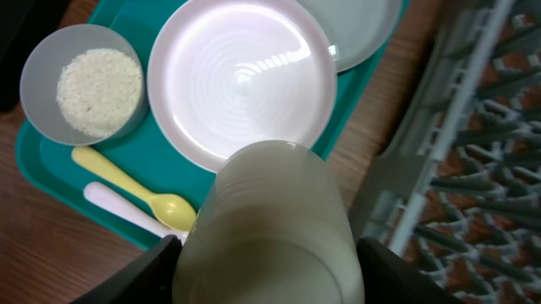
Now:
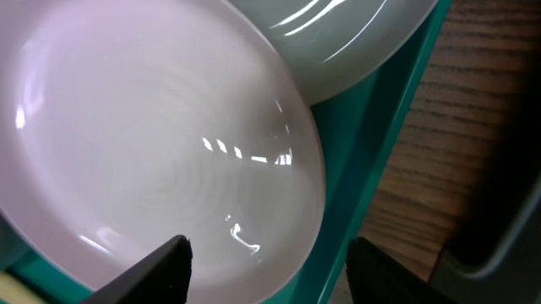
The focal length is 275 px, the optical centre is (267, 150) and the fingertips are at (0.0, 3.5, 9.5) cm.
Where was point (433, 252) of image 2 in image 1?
[367, 159]
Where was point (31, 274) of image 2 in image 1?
[114, 156]
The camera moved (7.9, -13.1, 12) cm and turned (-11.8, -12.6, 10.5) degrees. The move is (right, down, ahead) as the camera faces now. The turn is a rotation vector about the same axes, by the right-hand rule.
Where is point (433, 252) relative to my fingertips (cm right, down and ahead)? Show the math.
Same point in image 1: (367, 159)
Lens distortion: small
Without the rotation = (367, 159) rotated by (11.8, 12.6, -10.5) degrees = (440, 72)
Disparity in y = 72 - 252 = -180 px
Pixels from centre = 72 - 150 = -78 px
Depth = (focal length * move down - pixels from centre * move ahead) / disparity = (275 * (-13.1) - (-78) * 12) / (-180) = (-3602.5 - (-936)) / (-180) = -2666.5 / (-180) = 14.8 cm
Right of the camera = (x - centre x) * depth / focal length = (433 - 267) * 14.8 / 275 = 8.9 cm
Down from the camera = (y - centre y) * depth / focal length = (252 - 150) * 14.8 / 275 = 5.5 cm
Offset = (right, down, depth) - fingertips = (8.9, 5.5, 14.8) - (0.0, 3.5, 9.5) = (8.9, 2.0, 5.3) cm
Between the fingers? no
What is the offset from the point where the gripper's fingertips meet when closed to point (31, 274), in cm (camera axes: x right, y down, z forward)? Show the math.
Same point in image 1: (114, 156)
Lens distortion: small
Without the rotation = (114, 156) rotated by (11.8, 12.6, -10.5) degrees = (183, 121)
Disparity in y = 121 - 274 = -153 px
Pixels from centre = 121 - 150 = -29 px
Depth = (focal length * move down - pixels from centre * move ahead) / disparity = (275 * (-13.1) - (-29) * 12) / (-153) = (-3602.5 - (-348)) / (-153) = -3254.5 / (-153) = 21.3 cm
Right of the camera: about -18.5 cm
Down from the camera: about 9.7 cm
Offset = (right, down, depth) - fingertips = (-18.5, 9.7, 21.3) - (0.0, 3.5, 9.5) = (-18.5, 6.2, 11.8) cm
Between the fingers? no
